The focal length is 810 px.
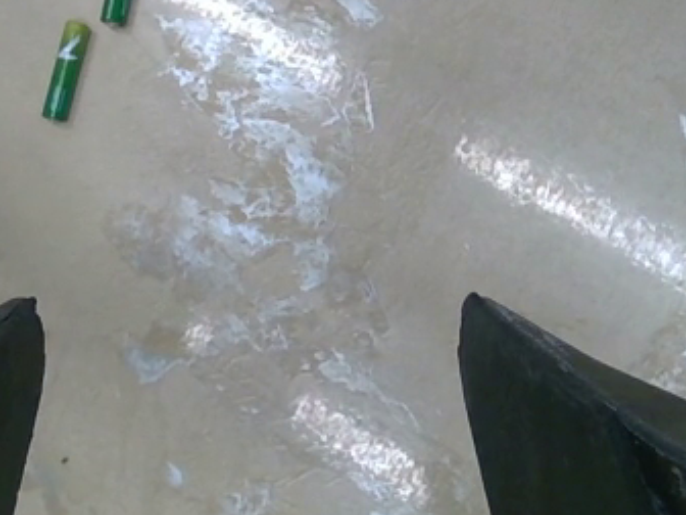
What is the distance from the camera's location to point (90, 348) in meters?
0.334

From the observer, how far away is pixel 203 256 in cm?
32.7

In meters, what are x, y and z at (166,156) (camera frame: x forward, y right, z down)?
(0.329, -0.074, -0.042)

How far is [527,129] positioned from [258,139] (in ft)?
0.342

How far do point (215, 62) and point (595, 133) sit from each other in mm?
151

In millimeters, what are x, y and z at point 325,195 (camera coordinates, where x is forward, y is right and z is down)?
(319, -7, -25)

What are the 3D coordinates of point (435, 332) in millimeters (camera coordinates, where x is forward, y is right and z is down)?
(313, 34, 28)

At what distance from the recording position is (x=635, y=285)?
0.302m

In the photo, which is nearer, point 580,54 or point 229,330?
point 580,54

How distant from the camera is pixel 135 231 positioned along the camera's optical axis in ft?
1.087

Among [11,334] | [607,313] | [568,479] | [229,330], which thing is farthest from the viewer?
[229,330]

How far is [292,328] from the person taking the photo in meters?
0.321

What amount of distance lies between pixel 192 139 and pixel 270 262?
0.061 m

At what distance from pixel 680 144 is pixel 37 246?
25.9 cm

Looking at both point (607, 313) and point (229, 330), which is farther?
point (229, 330)

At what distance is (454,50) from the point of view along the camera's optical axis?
0.311 m

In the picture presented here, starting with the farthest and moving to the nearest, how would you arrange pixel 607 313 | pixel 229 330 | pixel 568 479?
1. pixel 229 330
2. pixel 607 313
3. pixel 568 479

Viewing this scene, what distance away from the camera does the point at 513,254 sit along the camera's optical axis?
0.308 meters

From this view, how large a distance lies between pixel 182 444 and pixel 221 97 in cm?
14.3

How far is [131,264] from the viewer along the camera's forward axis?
332 millimetres

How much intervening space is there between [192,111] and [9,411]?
22.1 cm

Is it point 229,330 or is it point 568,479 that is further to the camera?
point 229,330

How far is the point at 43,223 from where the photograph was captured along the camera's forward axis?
33.8 cm
